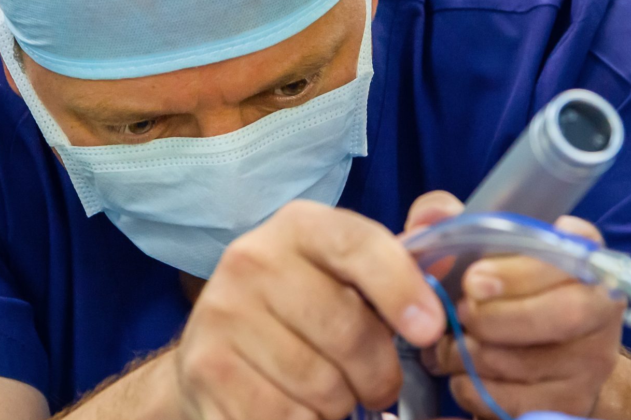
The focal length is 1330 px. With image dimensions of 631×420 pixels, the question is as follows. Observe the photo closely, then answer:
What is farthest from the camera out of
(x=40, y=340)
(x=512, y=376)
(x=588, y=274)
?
(x=40, y=340)

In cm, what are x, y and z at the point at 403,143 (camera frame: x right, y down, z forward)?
(9, -7, 141)

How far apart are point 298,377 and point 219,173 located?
0.33 metres

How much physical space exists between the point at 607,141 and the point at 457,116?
26.6 inches

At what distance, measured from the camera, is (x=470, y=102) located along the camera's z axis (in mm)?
1400

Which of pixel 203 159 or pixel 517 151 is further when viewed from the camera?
pixel 203 159

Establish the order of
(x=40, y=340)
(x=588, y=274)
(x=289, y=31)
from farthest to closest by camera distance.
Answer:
(x=40, y=340), (x=289, y=31), (x=588, y=274)

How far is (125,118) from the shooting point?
3.64ft

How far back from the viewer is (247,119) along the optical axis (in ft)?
3.67

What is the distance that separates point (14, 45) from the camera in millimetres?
1203

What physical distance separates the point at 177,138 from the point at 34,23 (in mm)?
152

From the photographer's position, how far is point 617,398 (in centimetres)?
102

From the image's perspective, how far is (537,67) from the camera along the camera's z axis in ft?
4.55

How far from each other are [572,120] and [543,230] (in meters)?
0.06

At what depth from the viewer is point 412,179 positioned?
55.9 inches

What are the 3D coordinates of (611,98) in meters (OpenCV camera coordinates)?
(0.30, -0.11, 1.34)

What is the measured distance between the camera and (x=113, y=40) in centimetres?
106

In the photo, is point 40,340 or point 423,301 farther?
point 40,340

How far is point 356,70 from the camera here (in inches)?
46.9

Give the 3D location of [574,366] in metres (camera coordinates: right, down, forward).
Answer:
(0.17, 0.11, 0.91)

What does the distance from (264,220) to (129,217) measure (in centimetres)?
13

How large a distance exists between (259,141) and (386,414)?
0.25 metres

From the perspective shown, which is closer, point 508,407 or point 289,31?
point 508,407
